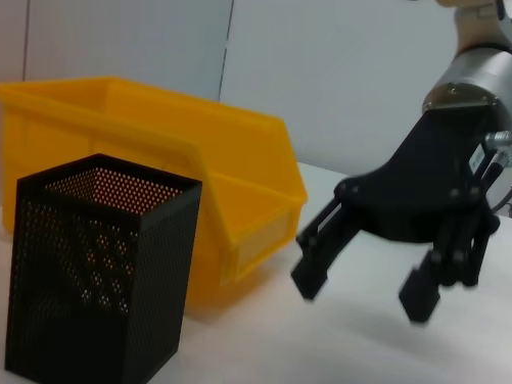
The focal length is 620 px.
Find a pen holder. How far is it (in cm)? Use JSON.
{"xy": [104, 238], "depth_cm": 29.8}
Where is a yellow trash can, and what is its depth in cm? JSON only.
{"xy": [59, 123], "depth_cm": 44.7}
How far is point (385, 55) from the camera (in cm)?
82.4
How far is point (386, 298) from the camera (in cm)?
49.5
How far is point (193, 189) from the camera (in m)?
0.34
